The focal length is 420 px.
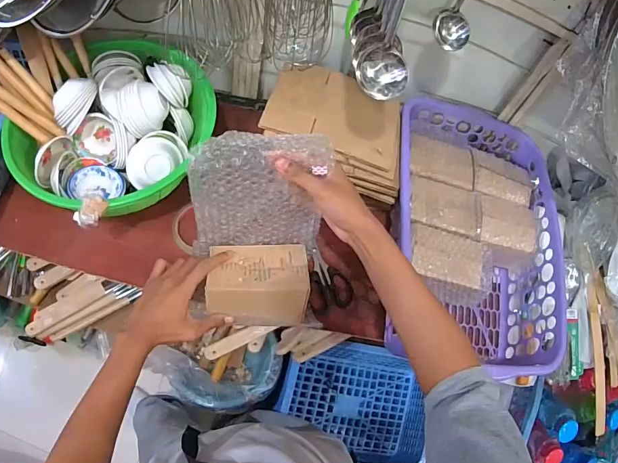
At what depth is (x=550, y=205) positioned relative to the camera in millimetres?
674

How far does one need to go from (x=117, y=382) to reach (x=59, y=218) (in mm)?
349

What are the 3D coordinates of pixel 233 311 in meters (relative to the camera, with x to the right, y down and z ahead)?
(-0.096, 0.106, 0.538)

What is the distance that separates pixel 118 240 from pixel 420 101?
1.932 ft

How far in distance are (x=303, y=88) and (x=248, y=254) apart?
0.937 ft

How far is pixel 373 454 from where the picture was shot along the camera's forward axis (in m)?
1.04

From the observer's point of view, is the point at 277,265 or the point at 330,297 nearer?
the point at 277,265

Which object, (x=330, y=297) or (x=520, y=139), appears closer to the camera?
(x=330, y=297)

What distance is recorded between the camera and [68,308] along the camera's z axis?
2.910ft

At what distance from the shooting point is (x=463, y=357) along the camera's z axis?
43.3 centimetres

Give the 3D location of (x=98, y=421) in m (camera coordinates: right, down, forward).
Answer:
(-0.208, 0.208, 0.368)

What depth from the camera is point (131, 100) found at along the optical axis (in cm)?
55.3

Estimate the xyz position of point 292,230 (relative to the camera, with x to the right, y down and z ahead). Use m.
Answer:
(-0.022, -0.002, 0.565)

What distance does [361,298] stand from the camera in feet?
2.25

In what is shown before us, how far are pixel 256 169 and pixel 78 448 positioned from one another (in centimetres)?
36.8

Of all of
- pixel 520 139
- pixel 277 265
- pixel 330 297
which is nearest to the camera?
pixel 277 265

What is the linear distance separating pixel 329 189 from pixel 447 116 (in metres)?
0.41

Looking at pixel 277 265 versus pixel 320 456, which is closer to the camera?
pixel 320 456

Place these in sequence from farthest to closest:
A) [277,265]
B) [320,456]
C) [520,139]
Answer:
[520,139] > [277,265] > [320,456]

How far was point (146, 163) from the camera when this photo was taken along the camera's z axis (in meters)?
0.57

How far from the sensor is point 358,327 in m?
0.65

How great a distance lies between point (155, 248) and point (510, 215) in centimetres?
62.0

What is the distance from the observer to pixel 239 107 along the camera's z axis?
0.82 meters
